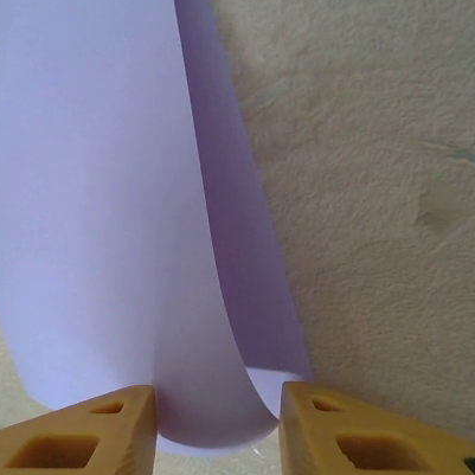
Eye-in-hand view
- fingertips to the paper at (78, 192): left by 3 centimetres, up by 3 centimetres, forward by 3 centimetres
